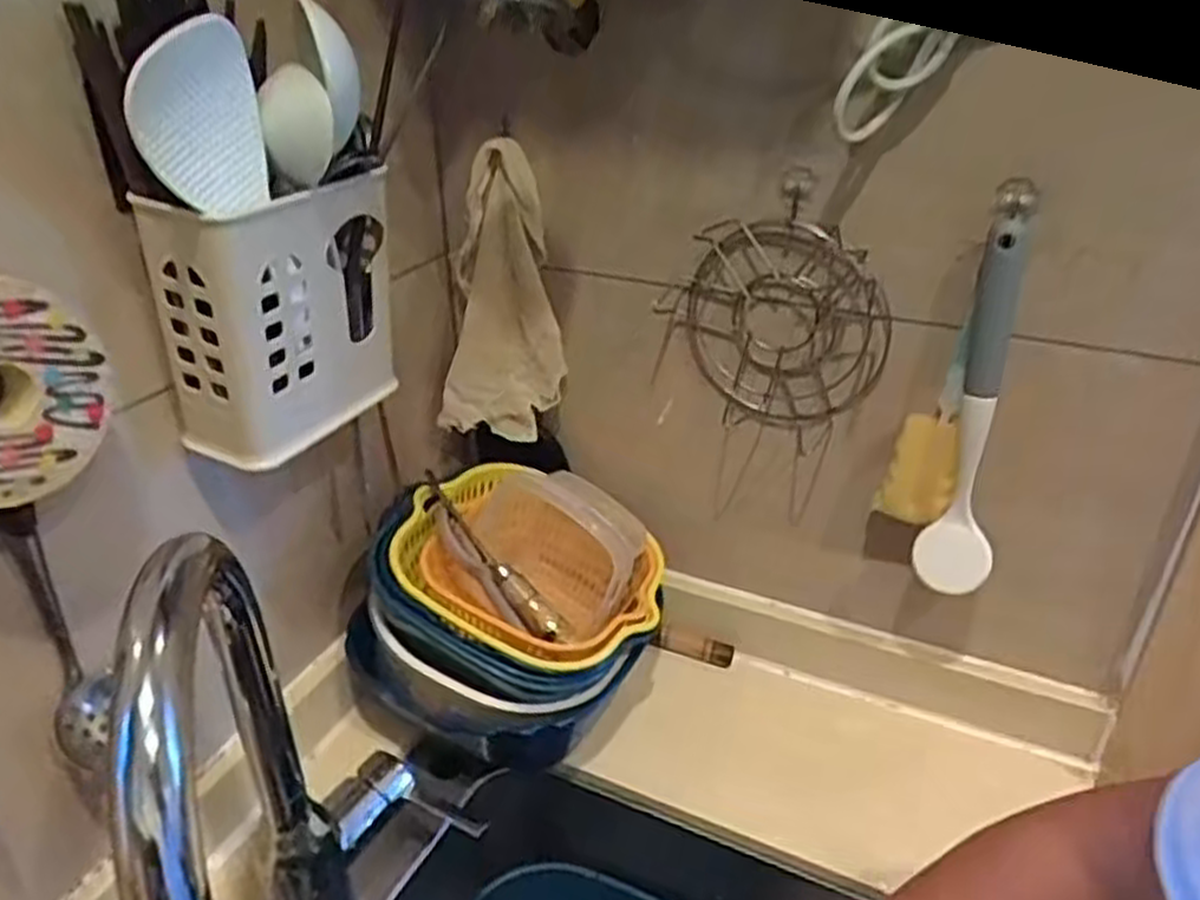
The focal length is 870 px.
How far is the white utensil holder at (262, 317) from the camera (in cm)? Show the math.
Edges: (272, 201), (272, 470)
Real size ~ 16.6 cm
Apparent size = 470 - 201 = 269 px
Distance from the camera = focal length * real size / apparent size = 870 * 16.6 / 269 = 53.7 cm
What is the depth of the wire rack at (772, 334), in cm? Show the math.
Edges: (653, 310), (890, 310)
Real size ~ 17.9 cm
Apparent size = 890 - 653 = 237 px
Distance from the camera = focal length * real size / apparent size = 870 * 17.9 / 237 = 65.7 cm
